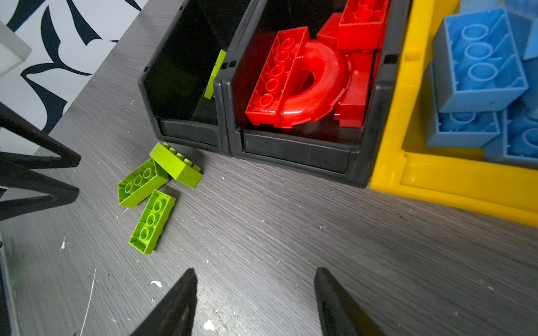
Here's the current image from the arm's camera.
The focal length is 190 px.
On which side should I place a label so it sits over the yellow container seen at <447, 176>, right or left?
A: left
B: right
Answer:
B
Pushing the yellow container seen at <447, 176> rightward: does that bring it nearer the image centre?
A: no
B: yes
Answer:
A
